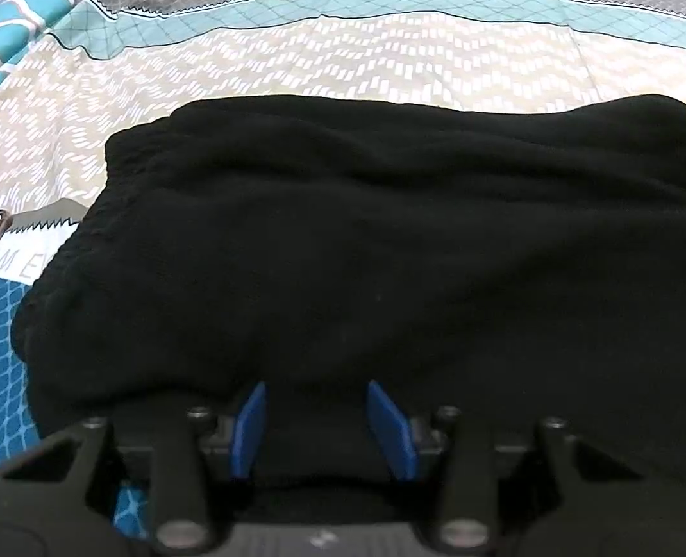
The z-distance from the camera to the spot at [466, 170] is 8.1 inches.
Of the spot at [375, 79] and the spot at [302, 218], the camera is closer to the spot at [302, 218].
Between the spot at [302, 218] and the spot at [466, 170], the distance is 3.0 inches.
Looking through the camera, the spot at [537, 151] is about 8.1 inches away.
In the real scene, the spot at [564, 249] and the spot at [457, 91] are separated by 5.9 inches, point to point.
